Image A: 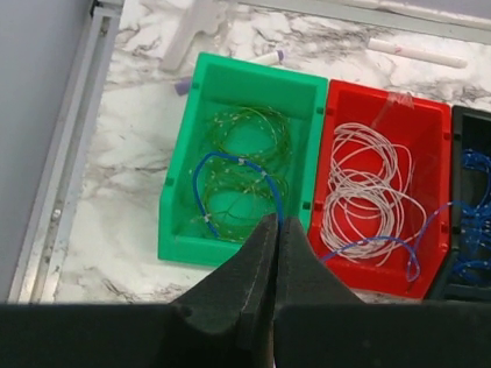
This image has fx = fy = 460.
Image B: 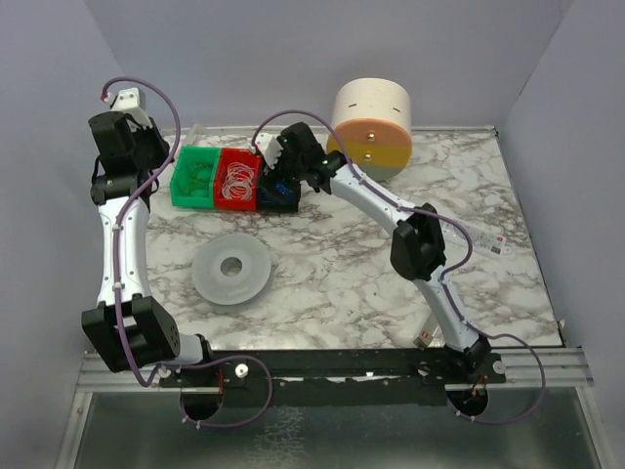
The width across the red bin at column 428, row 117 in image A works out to 0.12 m.
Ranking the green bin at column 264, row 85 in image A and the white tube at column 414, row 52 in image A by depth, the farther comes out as the white tube.
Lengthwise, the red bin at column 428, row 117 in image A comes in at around 0.18 m.
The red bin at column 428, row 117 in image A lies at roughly 0.44 m from the camera.
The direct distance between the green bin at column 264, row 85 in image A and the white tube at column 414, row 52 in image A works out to 0.21 m.
